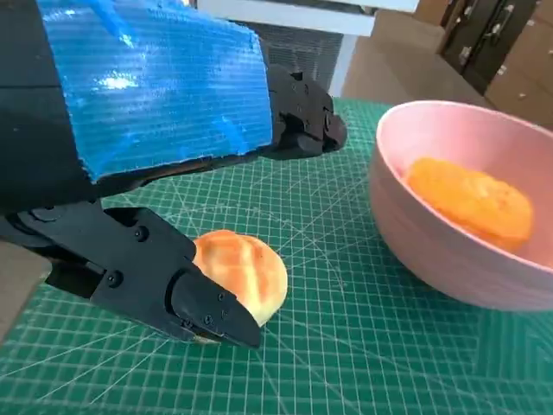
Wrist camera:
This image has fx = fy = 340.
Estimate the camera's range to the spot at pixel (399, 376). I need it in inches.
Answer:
8.5 inches
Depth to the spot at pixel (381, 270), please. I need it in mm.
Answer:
278 millimeters
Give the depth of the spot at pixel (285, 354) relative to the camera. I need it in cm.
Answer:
21.6 centimeters
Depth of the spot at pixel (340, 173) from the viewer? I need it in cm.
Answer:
36.6 centimeters
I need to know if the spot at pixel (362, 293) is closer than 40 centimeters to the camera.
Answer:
yes
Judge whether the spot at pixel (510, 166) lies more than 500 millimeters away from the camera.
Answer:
no
